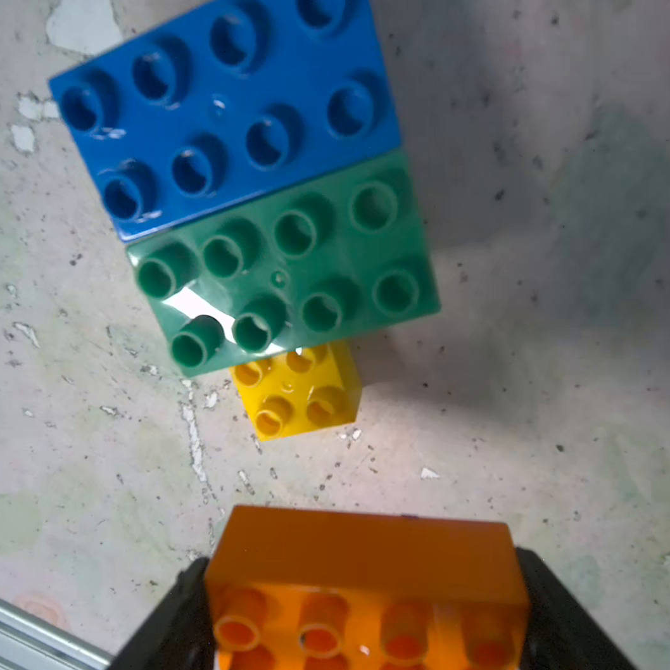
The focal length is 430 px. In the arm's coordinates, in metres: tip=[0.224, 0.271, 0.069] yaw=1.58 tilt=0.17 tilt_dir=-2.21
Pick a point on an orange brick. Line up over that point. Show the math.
Orange brick: pixel (358, 546)
Where the gripper would land: (355, 570)
Offset right in the image ≈ 0.001 m
Offset up in the image ≈ 0.011 m
Image right, in the arm's axes = (cos(yaw), sin(yaw)) = (cos(1.58), sin(1.58)) = (-0.009, 1.000)
Image up, in the arm's axes = (-sin(yaw), cos(yaw)) = (-1.000, -0.009)
Move = offset right · image right + offset up · image up = 0.001 · (-0.009, 1.000) + 0.011 · (-1.000, -0.009) = (-0.011, 0.001) m
New position = tip + move = (0.224, 0.271) + (-0.011, 0.001) = (0.213, 0.272) m
Length of the move = √((-0.011)² + 0.001²) = 0.011 m
Already lined up (within 0.02 m)? 0.011 < 0.02, so yes
